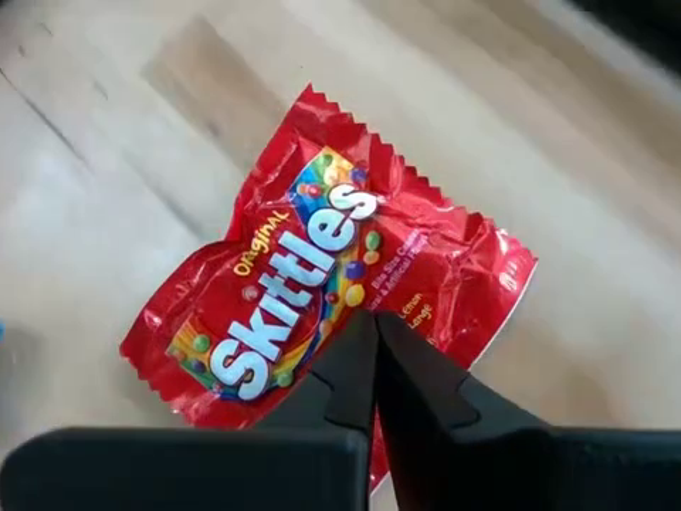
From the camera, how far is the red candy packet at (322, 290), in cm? 10.1 cm.
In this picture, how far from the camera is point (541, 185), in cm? Roughly 9.9 cm from the viewpoint.
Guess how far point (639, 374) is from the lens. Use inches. Point (639, 374) sits about 3.6 in away.
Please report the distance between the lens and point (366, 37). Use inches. That's 4.2 in.
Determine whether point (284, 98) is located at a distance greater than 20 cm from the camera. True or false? false
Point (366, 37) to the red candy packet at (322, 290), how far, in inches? Looks like 2.3 in.
